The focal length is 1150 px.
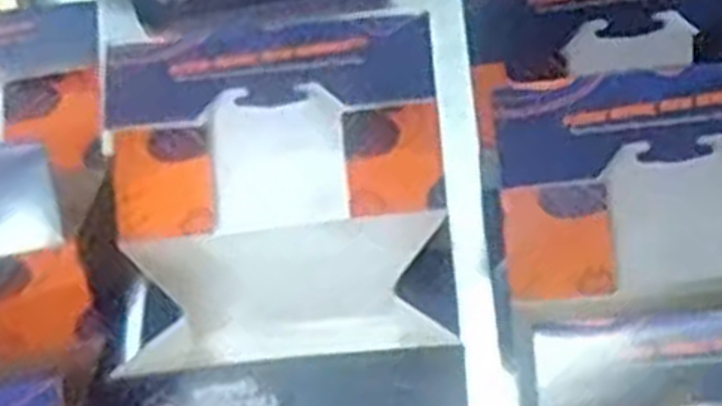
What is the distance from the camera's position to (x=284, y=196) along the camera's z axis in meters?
0.631

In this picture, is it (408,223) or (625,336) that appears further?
(408,223)

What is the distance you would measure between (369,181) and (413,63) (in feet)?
0.223

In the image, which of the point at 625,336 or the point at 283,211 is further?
the point at 283,211

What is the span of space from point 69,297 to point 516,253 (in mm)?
220

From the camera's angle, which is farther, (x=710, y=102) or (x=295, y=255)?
(x=295, y=255)

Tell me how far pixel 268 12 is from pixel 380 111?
22.2 centimetres

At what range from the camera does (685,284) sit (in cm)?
57.5

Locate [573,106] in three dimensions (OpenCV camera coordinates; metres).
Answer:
(0.105, -0.048, 0.564)

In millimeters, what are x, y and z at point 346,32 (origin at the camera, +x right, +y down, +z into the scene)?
(-8, -93, 631)

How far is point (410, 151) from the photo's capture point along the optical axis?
62.7 centimetres

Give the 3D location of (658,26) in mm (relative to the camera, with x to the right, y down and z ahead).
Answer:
(160, -95, 603)

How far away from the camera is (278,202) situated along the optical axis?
63.1cm

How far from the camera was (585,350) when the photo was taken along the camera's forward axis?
533 mm

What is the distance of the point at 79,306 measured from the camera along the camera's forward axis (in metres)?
0.596

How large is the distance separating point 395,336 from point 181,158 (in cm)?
14.9

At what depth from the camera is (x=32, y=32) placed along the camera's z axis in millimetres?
702

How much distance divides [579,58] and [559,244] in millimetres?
107

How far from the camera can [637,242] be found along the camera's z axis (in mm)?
572

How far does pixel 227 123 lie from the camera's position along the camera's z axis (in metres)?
0.629

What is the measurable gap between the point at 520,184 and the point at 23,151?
0.236m
